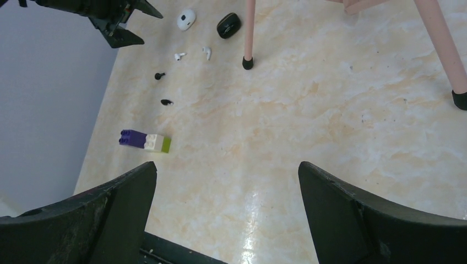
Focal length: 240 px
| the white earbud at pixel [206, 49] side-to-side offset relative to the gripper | 5.5 cm left |
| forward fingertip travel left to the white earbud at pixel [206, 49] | 40.4 cm |
